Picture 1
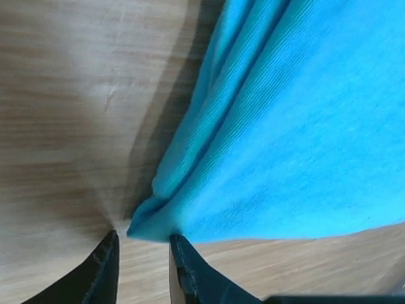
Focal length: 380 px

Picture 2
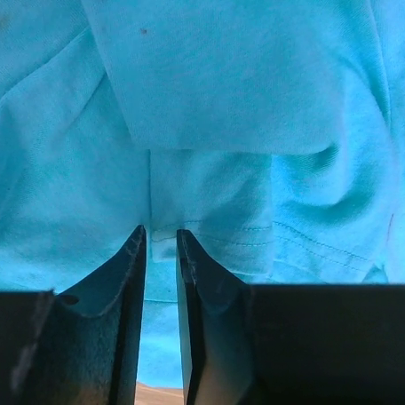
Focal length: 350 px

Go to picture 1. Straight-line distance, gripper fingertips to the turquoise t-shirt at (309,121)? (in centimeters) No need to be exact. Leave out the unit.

7

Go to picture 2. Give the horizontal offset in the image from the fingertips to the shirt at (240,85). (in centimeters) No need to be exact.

right 3

